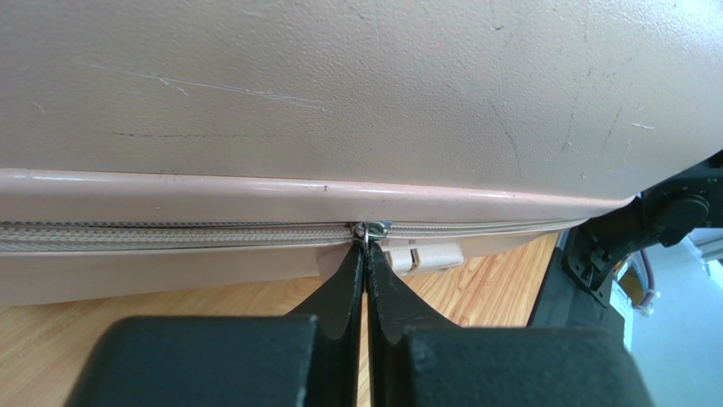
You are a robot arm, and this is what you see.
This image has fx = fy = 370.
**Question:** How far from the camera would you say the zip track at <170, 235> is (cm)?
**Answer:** Roughly 10 cm.

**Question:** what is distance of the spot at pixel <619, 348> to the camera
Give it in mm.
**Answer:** The spot at pixel <619, 348> sits about 33 mm away.

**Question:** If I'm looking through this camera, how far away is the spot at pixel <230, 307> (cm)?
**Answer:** Depth: 21 cm.

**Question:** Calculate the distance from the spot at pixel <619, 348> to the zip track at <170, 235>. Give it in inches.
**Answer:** I get 4 in.

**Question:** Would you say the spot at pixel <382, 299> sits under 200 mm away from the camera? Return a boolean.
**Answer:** True

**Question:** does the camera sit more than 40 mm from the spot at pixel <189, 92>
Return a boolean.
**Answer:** True

